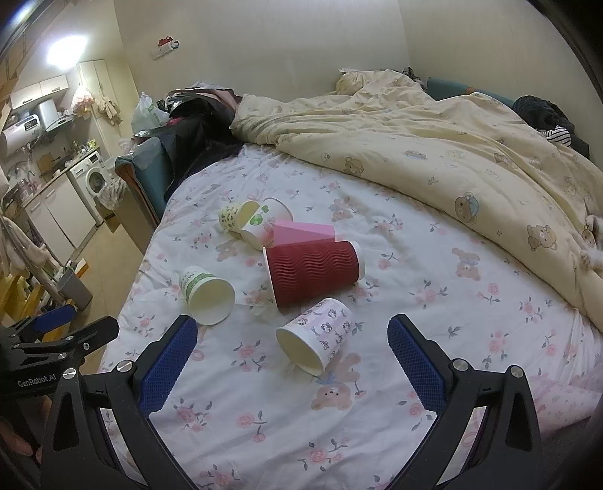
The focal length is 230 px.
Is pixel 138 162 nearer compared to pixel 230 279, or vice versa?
pixel 230 279

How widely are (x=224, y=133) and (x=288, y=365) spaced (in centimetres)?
114.8

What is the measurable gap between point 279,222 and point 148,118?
112.1 cm

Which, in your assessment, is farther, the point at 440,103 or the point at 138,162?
the point at 440,103

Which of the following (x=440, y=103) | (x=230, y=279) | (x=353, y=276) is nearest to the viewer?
(x=353, y=276)

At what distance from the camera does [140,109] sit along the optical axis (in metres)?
0.860

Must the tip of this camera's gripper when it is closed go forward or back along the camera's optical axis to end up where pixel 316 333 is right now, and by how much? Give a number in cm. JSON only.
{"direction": "forward", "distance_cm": 9.1}

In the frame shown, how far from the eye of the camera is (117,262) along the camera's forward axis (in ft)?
4.482

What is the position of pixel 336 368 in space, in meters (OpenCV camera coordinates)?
(0.052, 0.136, 0.243)

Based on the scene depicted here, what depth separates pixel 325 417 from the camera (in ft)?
0.644

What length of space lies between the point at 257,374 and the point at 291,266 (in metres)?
0.142

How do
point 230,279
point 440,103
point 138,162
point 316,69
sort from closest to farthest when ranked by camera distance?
point 230,279 < point 138,162 < point 440,103 < point 316,69

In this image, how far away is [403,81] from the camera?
0.914 metres

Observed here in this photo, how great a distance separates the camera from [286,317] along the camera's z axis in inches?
12.27

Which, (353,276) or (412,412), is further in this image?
(353,276)

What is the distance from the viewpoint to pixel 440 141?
0.480m

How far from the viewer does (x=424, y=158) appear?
0.408m

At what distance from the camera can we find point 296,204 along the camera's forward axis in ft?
1.693

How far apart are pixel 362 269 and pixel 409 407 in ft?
0.615

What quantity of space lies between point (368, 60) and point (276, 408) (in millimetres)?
1819

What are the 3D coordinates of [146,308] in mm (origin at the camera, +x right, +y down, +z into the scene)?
(-261, 103, 348)

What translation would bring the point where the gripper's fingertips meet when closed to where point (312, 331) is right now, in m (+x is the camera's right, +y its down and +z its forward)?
(0.019, 0.044, 0.091)

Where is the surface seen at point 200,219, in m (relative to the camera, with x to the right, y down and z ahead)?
(-0.222, -0.077, 0.528)

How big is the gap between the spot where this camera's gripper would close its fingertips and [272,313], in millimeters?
199

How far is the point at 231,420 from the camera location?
0.680 feet

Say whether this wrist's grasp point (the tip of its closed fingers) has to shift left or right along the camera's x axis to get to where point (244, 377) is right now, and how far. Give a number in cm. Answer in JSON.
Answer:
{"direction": "left", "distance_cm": 6.0}

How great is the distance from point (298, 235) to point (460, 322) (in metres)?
0.266
